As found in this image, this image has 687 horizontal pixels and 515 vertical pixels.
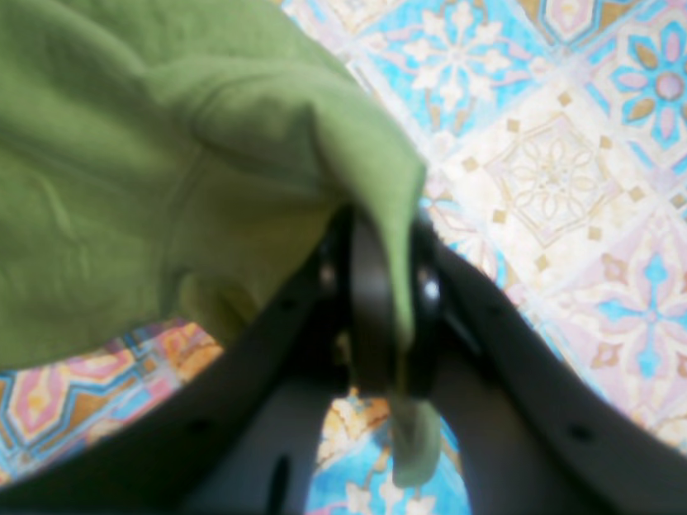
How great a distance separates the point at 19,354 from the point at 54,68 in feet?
0.448

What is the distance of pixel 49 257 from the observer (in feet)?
0.684

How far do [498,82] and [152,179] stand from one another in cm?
18.7

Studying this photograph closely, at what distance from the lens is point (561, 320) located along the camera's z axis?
22.7 centimetres

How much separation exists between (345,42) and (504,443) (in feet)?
0.813

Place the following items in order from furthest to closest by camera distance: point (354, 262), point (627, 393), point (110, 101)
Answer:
point (627, 393) → point (110, 101) → point (354, 262)

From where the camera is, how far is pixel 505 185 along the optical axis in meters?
0.240

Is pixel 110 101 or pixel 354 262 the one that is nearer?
pixel 354 262

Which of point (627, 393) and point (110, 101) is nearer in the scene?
point (110, 101)

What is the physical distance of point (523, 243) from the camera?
235 mm

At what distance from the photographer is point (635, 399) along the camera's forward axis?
0.218 meters

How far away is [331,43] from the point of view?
26.1cm

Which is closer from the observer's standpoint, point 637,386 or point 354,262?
point 354,262

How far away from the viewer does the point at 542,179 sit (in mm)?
239

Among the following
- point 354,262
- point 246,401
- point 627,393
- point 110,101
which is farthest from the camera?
point 627,393

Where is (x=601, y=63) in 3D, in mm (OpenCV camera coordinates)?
(147, -111, 246)

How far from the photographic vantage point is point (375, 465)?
0.740 feet

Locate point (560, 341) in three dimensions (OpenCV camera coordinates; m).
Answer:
(0.114, 0.044, 0.226)

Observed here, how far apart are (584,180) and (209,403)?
238 mm

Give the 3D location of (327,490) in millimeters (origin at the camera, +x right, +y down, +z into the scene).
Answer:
(-7, 117, 226)

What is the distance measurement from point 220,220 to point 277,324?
0.342ft

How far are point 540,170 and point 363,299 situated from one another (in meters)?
0.193

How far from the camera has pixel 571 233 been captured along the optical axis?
233 mm
